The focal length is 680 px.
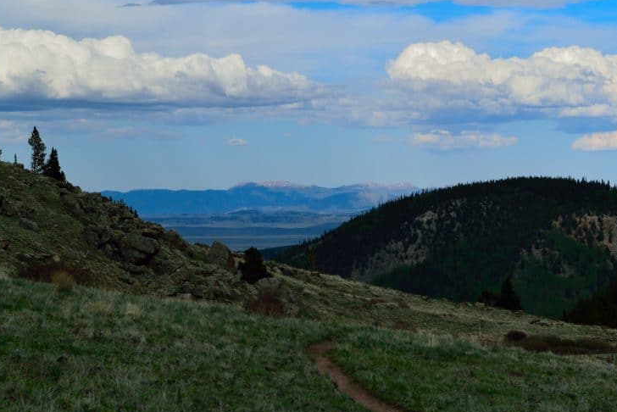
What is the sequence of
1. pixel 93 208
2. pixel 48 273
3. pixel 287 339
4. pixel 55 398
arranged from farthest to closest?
pixel 93 208
pixel 48 273
pixel 287 339
pixel 55 398

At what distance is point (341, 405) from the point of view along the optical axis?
18533mm

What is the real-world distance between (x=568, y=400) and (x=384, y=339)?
899cm

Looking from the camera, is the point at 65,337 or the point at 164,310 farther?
the point at 164,310

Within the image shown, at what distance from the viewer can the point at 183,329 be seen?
23738 mm

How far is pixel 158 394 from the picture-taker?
53.2 feet

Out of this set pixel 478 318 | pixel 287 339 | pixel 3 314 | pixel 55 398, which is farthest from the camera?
pixel 478 318

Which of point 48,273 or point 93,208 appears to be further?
point 93,208

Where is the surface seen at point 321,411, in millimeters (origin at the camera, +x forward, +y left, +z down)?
(17636, -349, 5266)

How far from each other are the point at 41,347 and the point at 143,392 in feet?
12.1

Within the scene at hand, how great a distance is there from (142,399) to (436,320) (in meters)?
54.5

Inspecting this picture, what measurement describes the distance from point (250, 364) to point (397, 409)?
15.5 ft

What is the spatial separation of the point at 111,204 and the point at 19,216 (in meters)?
16.3

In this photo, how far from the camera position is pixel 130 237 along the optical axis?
57201mm

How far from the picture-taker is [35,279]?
1409 inches

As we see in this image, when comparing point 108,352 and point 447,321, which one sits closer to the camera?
point 108,352

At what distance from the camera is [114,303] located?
26.7 meters

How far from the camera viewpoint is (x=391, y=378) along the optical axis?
71.8ft

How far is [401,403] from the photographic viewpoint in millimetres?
19495

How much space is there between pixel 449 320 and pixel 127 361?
53422 millimetres

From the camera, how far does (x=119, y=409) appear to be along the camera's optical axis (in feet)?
48.4

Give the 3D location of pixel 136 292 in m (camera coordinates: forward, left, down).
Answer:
(47.16, 11.68, 5.83)

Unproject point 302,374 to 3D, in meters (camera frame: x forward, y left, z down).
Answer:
(21.07, 0.18, 5.15)
